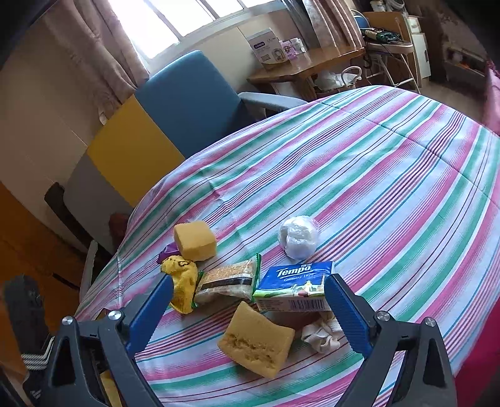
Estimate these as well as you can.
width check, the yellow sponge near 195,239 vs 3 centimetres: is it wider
yep
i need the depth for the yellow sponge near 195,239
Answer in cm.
Roughly 26.5 centimetres.
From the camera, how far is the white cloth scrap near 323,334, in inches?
Close to 5.4 inches.
